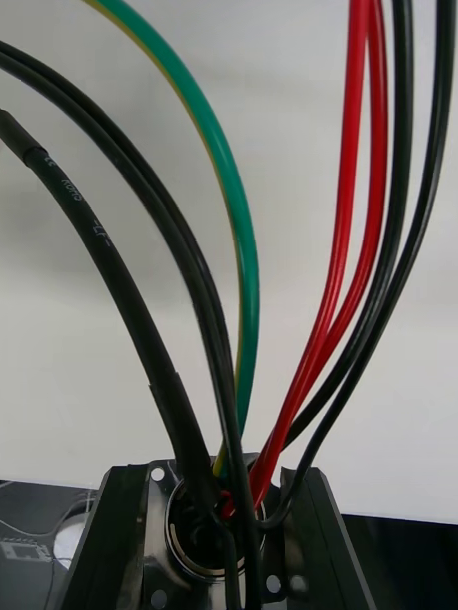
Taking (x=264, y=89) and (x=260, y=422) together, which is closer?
(x=264, y=89)

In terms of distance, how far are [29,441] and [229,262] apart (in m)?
0.153

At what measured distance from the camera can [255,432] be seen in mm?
200

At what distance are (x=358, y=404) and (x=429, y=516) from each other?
10.3 centimetres

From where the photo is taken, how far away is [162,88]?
0.407ft

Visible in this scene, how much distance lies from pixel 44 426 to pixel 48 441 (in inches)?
0.45

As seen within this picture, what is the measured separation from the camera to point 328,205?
140 mm

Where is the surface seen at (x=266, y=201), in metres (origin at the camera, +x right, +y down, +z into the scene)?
(0.013, -0.037, 0.140)

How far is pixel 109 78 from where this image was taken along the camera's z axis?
12.2 cm

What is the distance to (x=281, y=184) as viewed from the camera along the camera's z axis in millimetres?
136

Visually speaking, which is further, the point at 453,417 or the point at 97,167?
the point at 453,417

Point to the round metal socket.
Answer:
[212, 529]

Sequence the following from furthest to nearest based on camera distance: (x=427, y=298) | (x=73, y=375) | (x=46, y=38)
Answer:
(x=73, y=375) > (x=427, y=298) > (x=46, y=38)

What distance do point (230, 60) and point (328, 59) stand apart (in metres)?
0.030

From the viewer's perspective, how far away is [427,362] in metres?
0.172

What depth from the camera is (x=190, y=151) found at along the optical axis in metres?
0.133

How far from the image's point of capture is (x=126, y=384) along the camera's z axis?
18.7cm

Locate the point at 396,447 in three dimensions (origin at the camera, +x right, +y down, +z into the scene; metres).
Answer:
(0.085, 0.073, 0.199)
